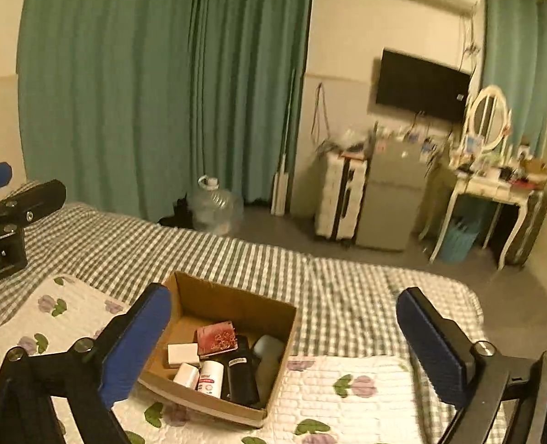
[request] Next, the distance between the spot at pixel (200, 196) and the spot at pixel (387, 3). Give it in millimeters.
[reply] 1960 mm.
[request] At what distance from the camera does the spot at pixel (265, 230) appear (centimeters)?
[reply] 213.6 cm.
